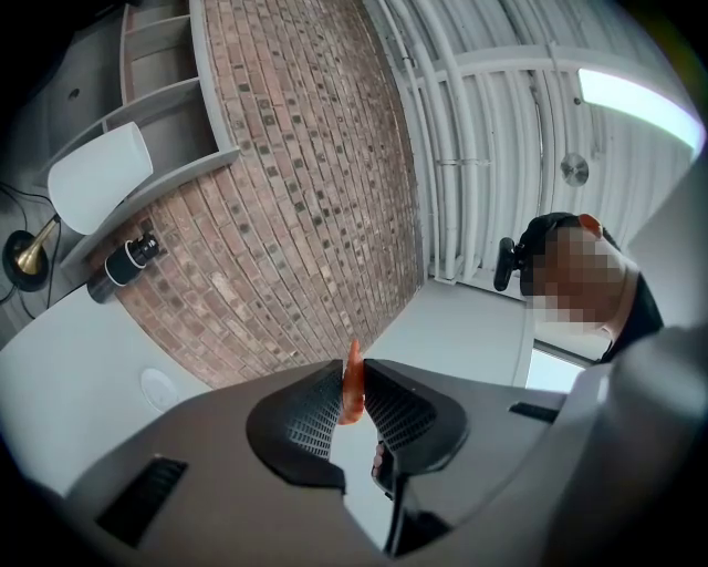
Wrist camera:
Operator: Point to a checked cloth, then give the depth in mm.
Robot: I can't tell, because I don't see any checked cloth.
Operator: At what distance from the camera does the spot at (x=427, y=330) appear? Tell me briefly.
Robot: I'd estimate 1357 mm.
